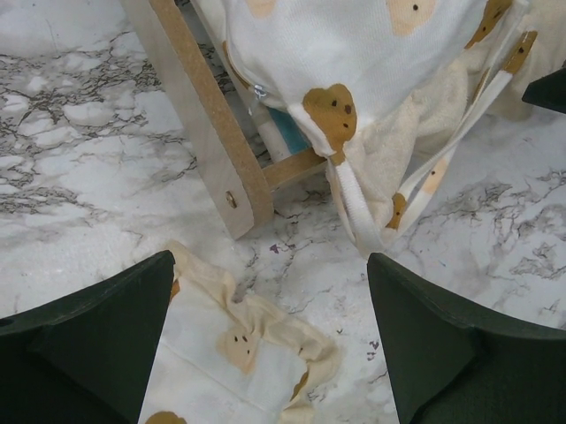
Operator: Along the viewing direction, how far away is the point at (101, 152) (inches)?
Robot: 12
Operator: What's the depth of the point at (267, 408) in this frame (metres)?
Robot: 0.25
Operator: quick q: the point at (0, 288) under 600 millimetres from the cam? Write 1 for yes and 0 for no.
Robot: 1
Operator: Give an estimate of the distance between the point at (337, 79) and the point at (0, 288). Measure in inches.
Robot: 12
